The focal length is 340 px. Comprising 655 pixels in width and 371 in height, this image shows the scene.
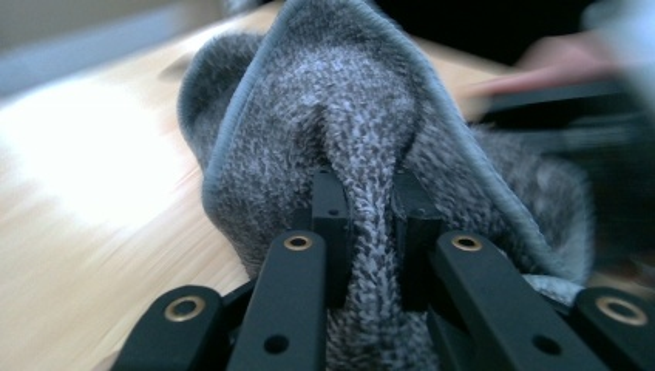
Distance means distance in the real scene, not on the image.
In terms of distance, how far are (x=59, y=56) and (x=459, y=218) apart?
169.0 cm

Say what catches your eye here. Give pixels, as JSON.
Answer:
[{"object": "bound hem", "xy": [244, 90]}]

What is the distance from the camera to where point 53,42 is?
4.116 feet

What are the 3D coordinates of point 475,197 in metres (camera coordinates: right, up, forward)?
(0.043, -0.003, 0.097)

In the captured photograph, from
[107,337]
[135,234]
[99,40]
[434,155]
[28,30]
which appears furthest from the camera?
[99,40]

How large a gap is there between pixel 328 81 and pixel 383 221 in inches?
2.16

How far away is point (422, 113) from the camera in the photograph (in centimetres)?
10.9

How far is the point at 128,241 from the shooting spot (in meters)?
0.249

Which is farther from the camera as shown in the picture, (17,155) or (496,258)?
(17,155)

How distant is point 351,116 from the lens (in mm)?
102

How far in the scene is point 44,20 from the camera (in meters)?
1.206

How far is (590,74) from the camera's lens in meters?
0.136

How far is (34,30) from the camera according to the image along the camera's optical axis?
1197mm

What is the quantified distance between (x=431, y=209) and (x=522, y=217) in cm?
3.2

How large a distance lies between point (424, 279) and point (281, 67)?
0.092 meters

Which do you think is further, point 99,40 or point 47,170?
point 99,40

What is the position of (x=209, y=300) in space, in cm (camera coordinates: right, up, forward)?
(-2.2, -2.2, 6.3)

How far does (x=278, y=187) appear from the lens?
112 mm
